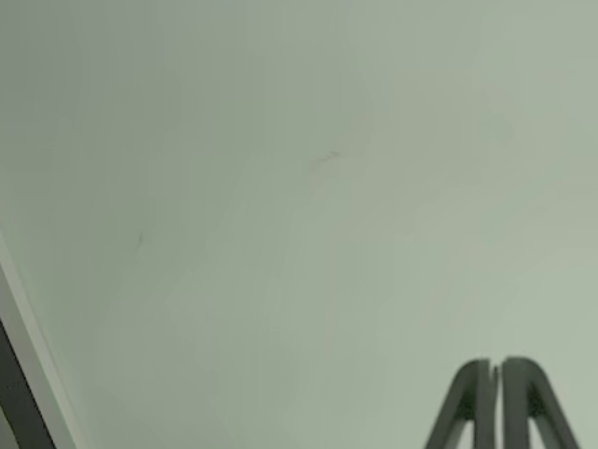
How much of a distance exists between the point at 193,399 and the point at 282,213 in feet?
0.792

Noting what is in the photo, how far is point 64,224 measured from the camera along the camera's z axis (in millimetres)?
674

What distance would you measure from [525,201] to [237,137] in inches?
9.78

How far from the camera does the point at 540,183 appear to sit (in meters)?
0.549

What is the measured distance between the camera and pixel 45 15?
0.601 meters

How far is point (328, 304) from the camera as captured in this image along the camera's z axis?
0.643 metres

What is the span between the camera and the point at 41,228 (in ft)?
2.235

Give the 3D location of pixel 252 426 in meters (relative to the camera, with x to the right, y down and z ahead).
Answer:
(-0.050, 0.216, 0.721)

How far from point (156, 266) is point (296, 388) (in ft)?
0.584

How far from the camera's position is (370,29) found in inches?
21.25

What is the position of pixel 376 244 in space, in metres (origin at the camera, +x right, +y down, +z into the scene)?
(0.069, 0.018, 0.606)

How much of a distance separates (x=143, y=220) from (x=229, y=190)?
8.8 cm

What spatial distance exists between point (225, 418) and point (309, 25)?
0.408 meters

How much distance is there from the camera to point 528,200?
55.7 cm

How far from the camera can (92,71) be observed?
609 mm

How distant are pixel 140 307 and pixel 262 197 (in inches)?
6.94

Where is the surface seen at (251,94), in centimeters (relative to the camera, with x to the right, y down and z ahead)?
(-3.4, -10.3, 58.3)

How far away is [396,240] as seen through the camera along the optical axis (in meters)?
0.601
